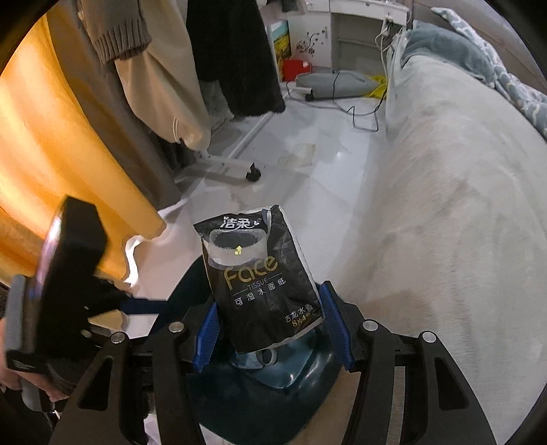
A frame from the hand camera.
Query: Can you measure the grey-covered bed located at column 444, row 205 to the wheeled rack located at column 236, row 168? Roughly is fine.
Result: 64 cm
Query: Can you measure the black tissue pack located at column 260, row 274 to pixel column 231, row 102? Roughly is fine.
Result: 47 cm
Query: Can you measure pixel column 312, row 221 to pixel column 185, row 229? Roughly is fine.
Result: 40 cm
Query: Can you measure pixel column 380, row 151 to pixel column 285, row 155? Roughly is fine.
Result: 38 cm
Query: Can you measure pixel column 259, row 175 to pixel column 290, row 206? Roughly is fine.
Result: 16 cm
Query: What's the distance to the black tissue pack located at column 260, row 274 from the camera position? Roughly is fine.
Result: 10 cm
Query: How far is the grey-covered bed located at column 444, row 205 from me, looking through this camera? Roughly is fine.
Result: 13 cm
